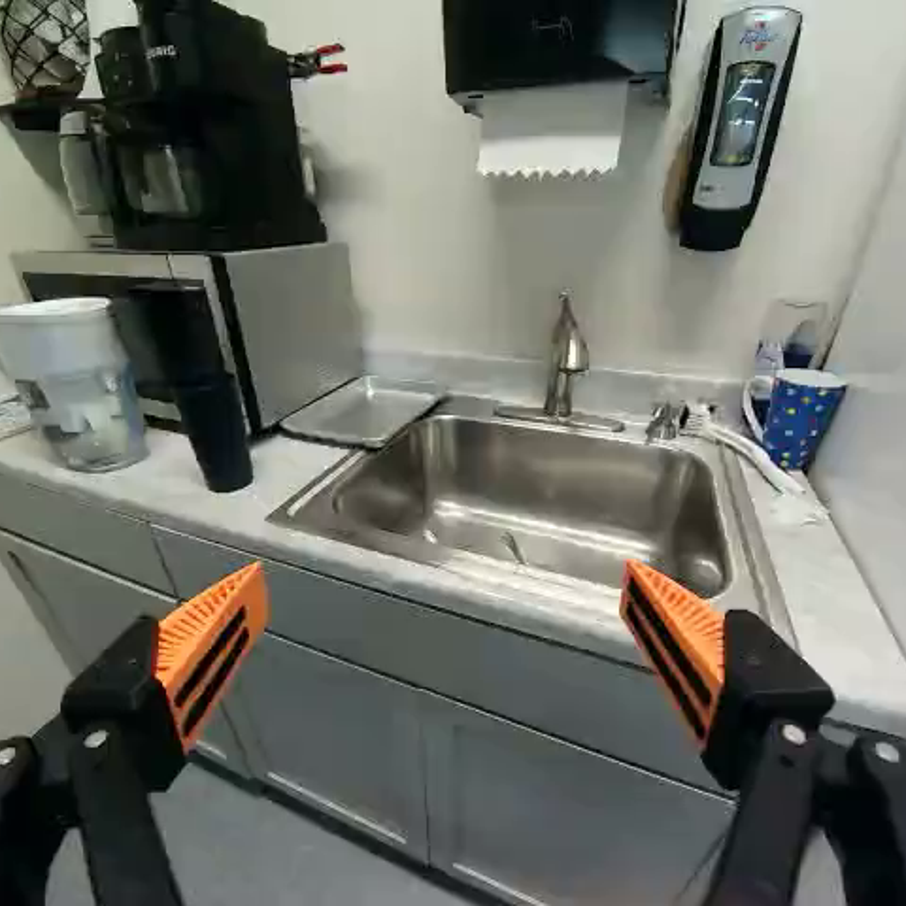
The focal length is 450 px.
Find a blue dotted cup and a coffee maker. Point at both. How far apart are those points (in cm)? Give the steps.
Blue dotted cup: pixel (806, 397), depth ~ 64.5 cm
Coffee maker: pixel (199, 121), depth ~ 70.8 cm
Offset across the image ~ 103.1 cm
Depth offset = 70.8 - 64.5 = 6.3 cm
Distance = sqrt(offset across the image**2 + depth offset**2) = sqrt(103.1**2 + 6.3**2) = 103.3 cm
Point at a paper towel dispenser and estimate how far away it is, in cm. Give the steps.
Pixel: (504, 46)
Opposite edges: (446, 54), (672, 54)
Size in pixels = 672 - 446 = 226 px
True size ~ 28.8 cm
Depth = focal length * true size / size in pixels = 450 * 28.8 / 226 = 57.3 cm
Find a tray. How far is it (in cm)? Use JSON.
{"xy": [367, 414], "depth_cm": 93.8}
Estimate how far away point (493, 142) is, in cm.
65.4
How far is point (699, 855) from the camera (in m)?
0.57
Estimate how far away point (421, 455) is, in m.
0.93
